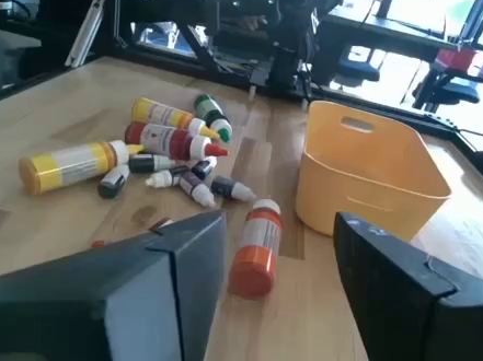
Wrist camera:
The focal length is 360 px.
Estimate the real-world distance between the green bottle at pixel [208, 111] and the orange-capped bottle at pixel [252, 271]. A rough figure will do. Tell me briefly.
That's roughly 31 centimetres.
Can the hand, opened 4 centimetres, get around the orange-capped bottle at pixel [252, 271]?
Yes
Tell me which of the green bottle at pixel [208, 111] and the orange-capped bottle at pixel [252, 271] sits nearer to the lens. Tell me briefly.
Closer: the orange-capped bottle
